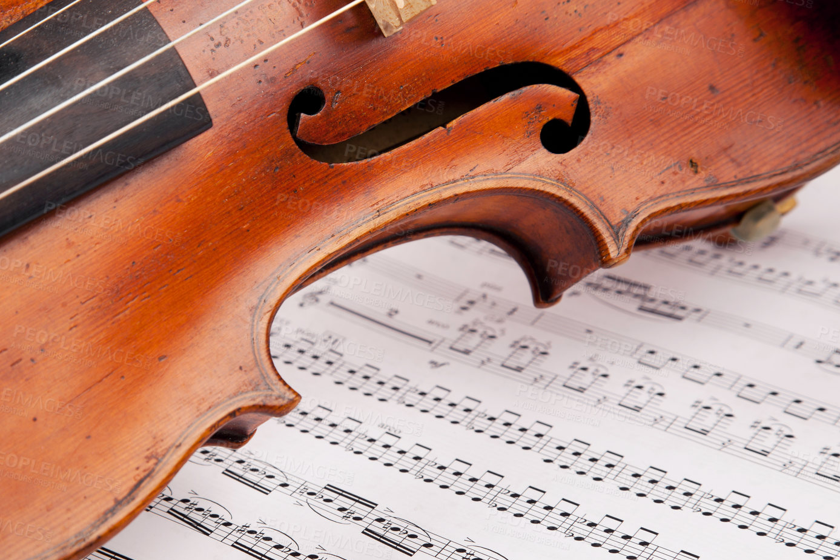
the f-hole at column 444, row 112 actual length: 67 millimetres
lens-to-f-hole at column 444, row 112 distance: 303 millimetres
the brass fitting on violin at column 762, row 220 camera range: 348 millimetres
